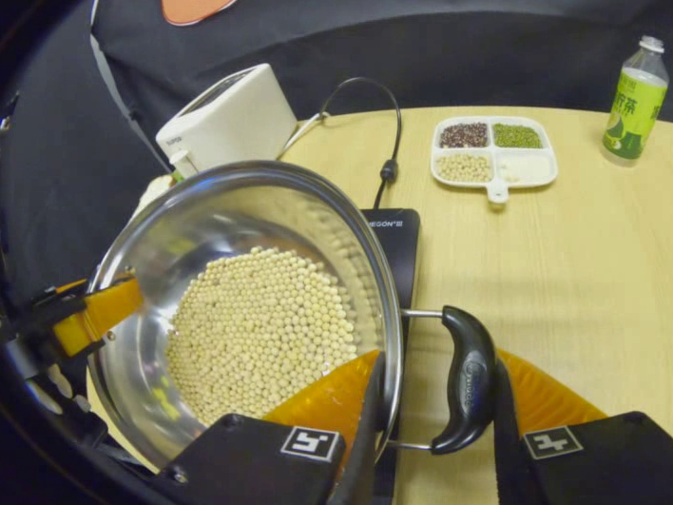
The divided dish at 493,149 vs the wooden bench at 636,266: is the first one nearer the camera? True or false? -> False.
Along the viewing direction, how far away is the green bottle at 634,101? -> ~173 mm.
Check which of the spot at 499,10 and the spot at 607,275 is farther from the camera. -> The spot at 499,10.
